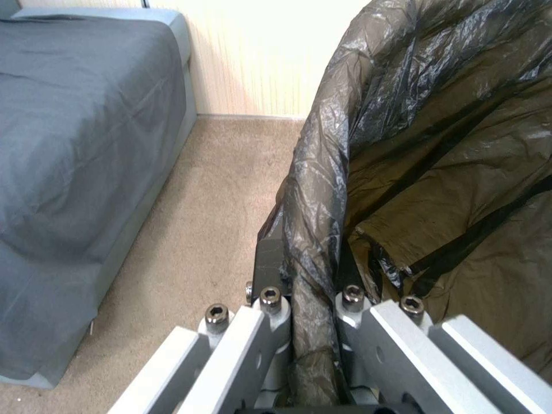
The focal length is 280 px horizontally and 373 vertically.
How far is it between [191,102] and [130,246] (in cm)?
46.4

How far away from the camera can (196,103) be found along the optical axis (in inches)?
42.27

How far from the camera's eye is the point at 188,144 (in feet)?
3.207

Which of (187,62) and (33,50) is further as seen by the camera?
(187,62)

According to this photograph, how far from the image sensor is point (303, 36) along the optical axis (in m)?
0.877

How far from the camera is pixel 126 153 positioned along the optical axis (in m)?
0.577

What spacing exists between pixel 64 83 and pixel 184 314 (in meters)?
0.425

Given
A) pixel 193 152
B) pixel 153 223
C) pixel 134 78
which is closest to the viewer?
pixel 134 78

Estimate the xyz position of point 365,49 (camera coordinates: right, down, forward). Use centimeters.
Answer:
(4.2, -5.7, 13.4)

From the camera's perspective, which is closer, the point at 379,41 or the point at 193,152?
the point at 379,41

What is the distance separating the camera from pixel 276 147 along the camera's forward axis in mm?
955

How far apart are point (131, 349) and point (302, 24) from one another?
0.788m

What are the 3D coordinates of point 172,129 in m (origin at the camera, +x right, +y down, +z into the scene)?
(-0.287, -0.164, 0.770)

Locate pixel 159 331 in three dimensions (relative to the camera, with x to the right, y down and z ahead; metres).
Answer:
(-0.245, 0.191, 0.585)

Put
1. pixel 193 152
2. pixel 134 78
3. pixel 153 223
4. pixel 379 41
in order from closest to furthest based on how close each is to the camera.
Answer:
1. pixel 379 41
2. pixel 134 78
3. pixel 153 223
4. pixel 193 152

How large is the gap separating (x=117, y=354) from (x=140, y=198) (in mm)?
247

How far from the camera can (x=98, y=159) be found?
0.503 m

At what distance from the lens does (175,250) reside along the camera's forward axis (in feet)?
2.320

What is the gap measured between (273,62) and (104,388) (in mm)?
813

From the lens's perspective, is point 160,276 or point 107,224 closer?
point 107,224

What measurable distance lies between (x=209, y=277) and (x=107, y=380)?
0.244 meters

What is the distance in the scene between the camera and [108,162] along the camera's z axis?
52.7 cm

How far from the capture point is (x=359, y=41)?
13.5 cm
